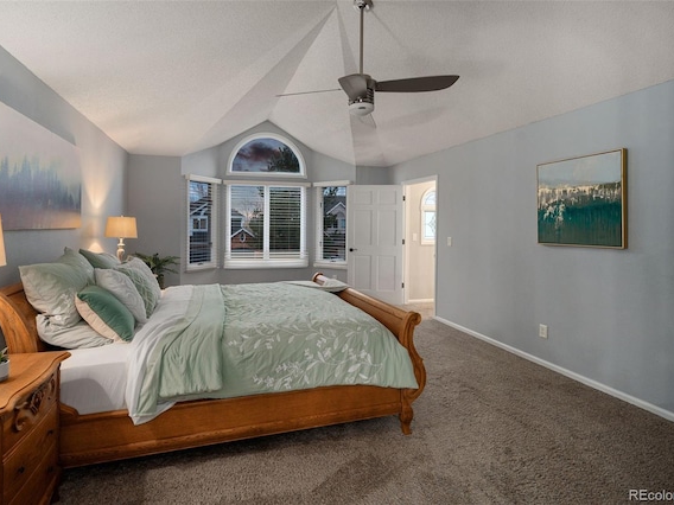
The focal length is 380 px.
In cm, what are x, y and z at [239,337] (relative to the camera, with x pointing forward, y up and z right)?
(220, -49, -57)

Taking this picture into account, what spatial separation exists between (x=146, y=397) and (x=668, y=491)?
8.75 ft

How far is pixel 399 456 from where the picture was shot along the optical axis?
2.20 meters

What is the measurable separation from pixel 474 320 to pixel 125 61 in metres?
4.37

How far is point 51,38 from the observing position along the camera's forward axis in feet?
7.46

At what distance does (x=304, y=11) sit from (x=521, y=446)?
3406 millimetres

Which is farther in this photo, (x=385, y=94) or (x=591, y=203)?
(x=385, y=94)

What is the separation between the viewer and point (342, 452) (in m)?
2.24

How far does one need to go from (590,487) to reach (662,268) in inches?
66.9

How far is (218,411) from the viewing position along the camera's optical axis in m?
2.13

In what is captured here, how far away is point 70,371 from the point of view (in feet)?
6.17

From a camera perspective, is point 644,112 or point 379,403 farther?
point 644,112

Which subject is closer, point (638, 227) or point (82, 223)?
point (638, 227)

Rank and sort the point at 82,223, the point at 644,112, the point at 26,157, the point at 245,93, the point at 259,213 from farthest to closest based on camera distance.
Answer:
the point at 259,213, the point at 245,93, the point at 82,223, the point at 644,112, the point at 26,157

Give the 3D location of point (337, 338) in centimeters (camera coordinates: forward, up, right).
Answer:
(236, -53, 0)

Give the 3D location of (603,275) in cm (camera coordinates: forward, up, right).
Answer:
(320, -19, 218)

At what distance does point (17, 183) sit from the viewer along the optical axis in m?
2.30

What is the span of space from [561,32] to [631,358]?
96.7 inches

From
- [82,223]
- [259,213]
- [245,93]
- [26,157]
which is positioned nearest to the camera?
[26,157]

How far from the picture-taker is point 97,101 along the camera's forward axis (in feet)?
10.7

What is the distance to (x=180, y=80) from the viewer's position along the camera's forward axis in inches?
132

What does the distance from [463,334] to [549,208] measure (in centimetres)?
184

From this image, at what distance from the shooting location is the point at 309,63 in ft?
12.9
